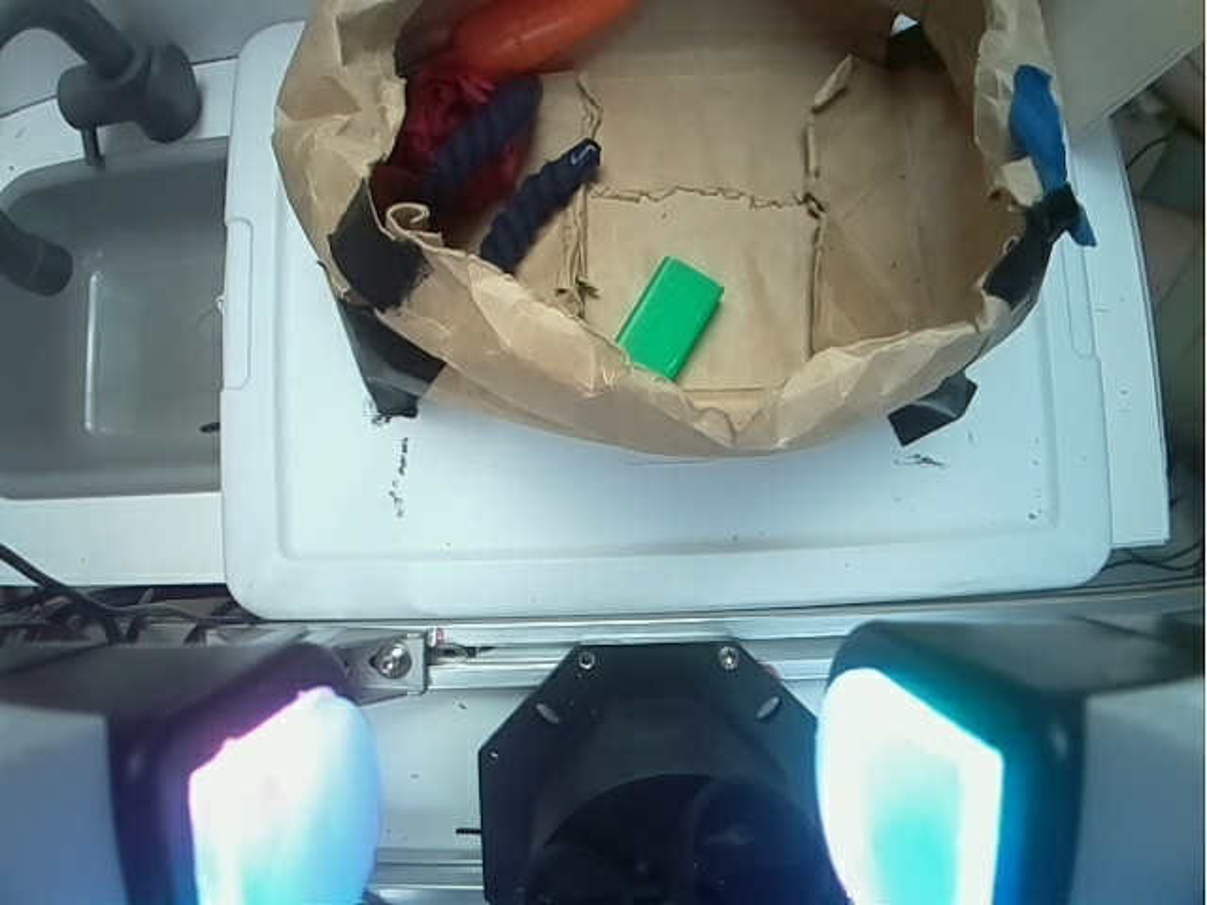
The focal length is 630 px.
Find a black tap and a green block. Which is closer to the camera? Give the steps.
Black tap: pixel (33, 257), depth ≈ 32.3 cm
Green block: pixel (672, 315), depth ≈ 26.2 cm
Comparison: 26.2 < 32.3
Answer: green block
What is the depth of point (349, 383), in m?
0.285
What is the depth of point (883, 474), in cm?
27.7
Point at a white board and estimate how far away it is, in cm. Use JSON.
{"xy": [661, 526], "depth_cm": 27.7}
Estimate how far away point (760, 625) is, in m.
0.274
